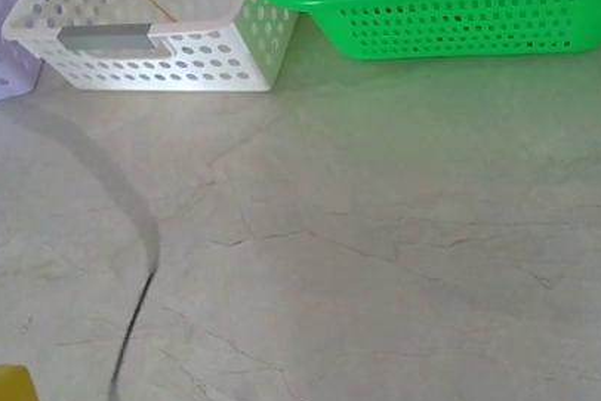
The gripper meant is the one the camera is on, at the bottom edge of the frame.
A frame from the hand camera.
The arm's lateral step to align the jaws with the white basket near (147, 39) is 116 mm left.
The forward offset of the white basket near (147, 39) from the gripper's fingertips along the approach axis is 319 mm.
